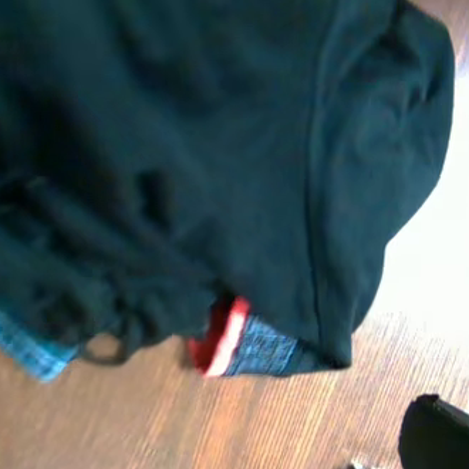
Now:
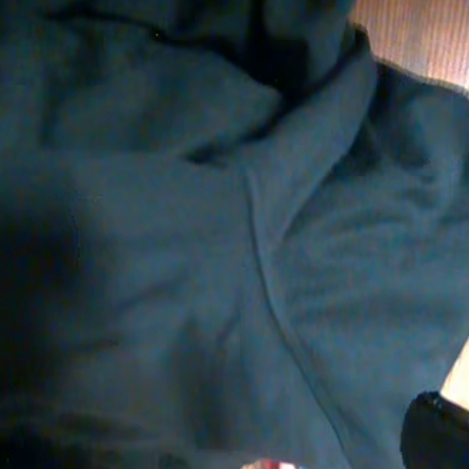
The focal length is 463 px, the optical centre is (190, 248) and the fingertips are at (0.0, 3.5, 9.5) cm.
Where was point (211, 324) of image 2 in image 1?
[256, 142]
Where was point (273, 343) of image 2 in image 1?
[295, 182]
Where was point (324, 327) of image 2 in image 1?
[340, 180]
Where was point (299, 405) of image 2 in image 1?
[293, 252]
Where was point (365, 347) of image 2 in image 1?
[362, 211]
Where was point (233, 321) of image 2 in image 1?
[274, 147]
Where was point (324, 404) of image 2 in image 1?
[315, 256]
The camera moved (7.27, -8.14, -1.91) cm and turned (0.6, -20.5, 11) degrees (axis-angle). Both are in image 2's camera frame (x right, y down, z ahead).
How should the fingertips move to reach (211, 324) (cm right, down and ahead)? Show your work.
Same point in image 1: (256, 142)
Lens distortion: small
With the camera's turn undone = (256, 142) rotated by (-0.6, 20.5, -11) degrees = (416, 106)
Disparity in y = 106 − 324 = -218 px
Pixels from centre = 106 − 248 = -142 px
Depth = (focal length × move down − pixels from centre × move ahead) ÷ disparity = (463 × (-8.14) − (-142) × (-1.91)) ÷ (-218) = (-3768.82 − 271.22) ÷ (-218) = -4040.04 ÷ (-218) = 18.5 cm
Right of the camera = (x − centre x) × depth ÷ focal length = (211 − 190) × 18.5 ÷ 463 = 0.8 cm
Down from the camera = (y − centre y) × depth ÷ focal length = (324 − 248) × 18.5 ÷ 463 = 3.0 cm
From the fingertips = (right, down, depth) − fingertips = (0.8, 3.0, 18.5) − (0.0, 3.5, 9.5) = (0.8, -0.5, 9.0) cm
Would the fingertips close on that exact spot? no
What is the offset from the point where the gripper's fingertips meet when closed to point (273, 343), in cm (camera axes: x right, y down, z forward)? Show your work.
Same point in image 1: (295, 182)
Lens distortion: small
With the camera's turn undone = (295, 182) rotated by (-0.6, 20.5, -11) degrees = (474, 137)
Disparity in y = 137 − 343 = -206 px
Pixels from centre = 137 − 248 = -111 px
Depth = (focal length × move down − pixels from centre × move ahead) ÷ disparity = (463 × (-8.14) − (-111) × (-1.91)) ÷ (-206) = (-3768.82 − 212.01) ÷ (-206) = -3980.83 ÷ (-206) = 19.3 cm
Right of the camera = (x − centre x) × depth ÷ focal length = (273 − 190) × 19.3 ÷ 463 = 3.5 cm
Down from the camera = (y − centre y) × depth ÷ focal length = (343 − 248) × 19.3 ÷ 463 = 4.0 cm
From the fingertips = (right, down, depth) − fingertips = (3.5, 4.0, 19.3) − (0.0, 3.5, 9.5) = (3.5, 0.5, 9.8) cm
Would the fingertips close on that exact spot? no
